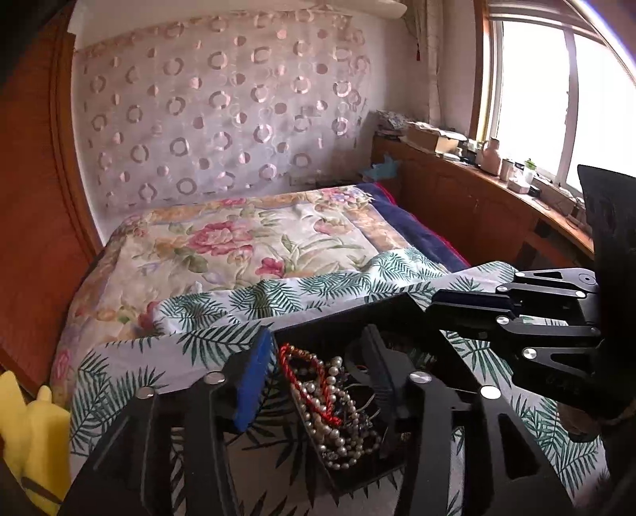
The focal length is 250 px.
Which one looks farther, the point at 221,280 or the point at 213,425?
the point at 221,280

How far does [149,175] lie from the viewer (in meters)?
1.417

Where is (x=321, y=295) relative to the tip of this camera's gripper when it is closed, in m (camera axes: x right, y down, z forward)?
(0.012, 0.034, 0.521)

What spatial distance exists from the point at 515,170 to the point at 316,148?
1.488 m

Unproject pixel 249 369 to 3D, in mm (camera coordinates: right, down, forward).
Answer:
(-26, 38, 84)

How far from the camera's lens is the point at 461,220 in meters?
1.318

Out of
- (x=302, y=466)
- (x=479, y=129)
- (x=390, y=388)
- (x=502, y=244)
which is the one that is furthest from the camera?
(x=479, y=129)

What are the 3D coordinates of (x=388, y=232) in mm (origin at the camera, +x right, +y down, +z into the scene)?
(293, -154, 978)

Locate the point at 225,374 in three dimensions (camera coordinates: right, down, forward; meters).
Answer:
(-0.033, 0.038, 0.079)

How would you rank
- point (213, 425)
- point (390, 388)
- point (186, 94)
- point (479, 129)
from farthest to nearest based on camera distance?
point (479, 129), point (186, 94), point (390, 388), point (213, 425)

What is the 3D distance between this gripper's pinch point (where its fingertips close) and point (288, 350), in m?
0.057

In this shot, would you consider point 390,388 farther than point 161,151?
No

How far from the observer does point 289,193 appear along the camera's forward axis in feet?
4.090

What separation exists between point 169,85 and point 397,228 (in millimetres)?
1760

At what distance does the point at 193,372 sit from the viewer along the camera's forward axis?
0.199 metres

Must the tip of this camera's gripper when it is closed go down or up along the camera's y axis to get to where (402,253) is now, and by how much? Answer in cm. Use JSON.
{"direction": "up", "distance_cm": 9.2}

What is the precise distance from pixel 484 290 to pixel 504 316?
0.249m

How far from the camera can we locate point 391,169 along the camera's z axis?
166.3cm

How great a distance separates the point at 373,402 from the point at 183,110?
6.267ft

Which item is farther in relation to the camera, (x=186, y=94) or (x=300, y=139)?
(x=300, y=139)

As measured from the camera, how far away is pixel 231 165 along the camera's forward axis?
1.658 meters

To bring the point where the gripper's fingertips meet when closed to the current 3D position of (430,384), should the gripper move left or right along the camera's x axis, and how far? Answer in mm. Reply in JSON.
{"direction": "right", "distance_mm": 38}

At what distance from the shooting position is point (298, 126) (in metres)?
1.648

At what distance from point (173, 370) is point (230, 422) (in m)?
0.186

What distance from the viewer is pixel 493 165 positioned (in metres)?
1.156

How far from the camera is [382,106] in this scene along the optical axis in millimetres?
1737

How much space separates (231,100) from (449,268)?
5.607ft
